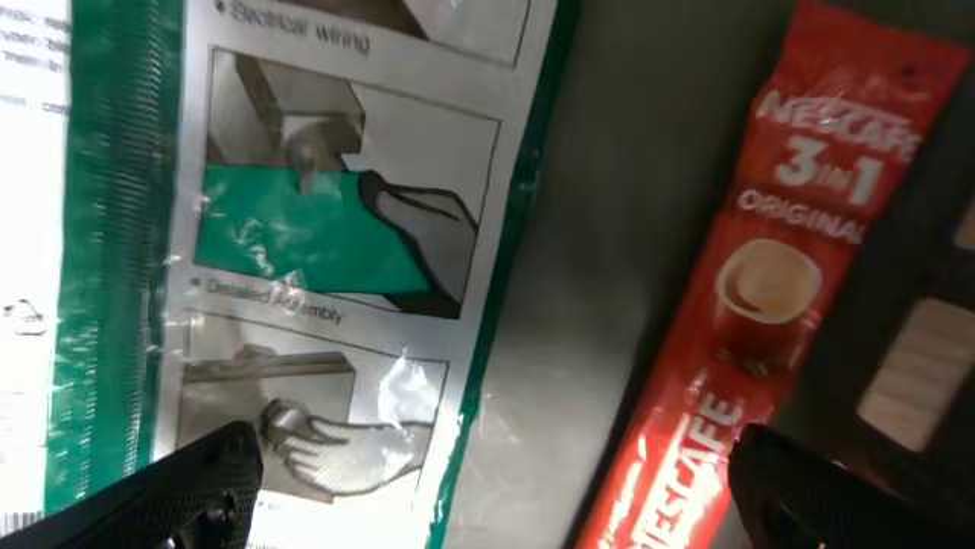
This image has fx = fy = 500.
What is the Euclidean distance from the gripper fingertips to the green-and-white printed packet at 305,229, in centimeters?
~5.6 cm

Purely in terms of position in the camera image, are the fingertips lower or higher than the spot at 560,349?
lower

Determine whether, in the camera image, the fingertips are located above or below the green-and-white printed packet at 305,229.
below

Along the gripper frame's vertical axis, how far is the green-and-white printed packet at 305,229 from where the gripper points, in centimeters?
up by 3.7 cm

